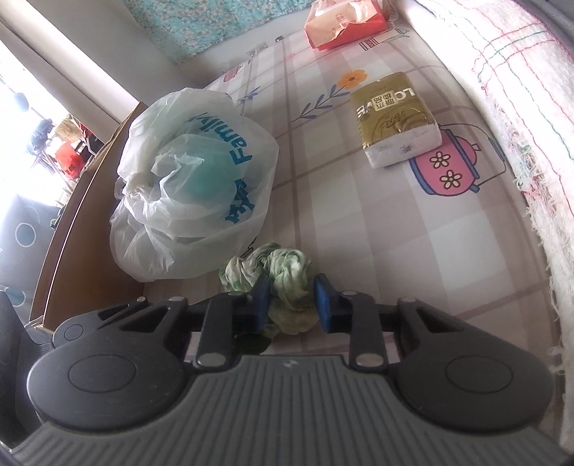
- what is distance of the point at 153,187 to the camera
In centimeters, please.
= 21.7
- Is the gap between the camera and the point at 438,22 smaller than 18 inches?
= Yes.
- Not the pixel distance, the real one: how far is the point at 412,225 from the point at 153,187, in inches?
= 8.3
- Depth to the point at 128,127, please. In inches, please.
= 13.8
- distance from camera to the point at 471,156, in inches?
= 6.0
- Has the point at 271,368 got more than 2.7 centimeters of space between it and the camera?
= Yes.
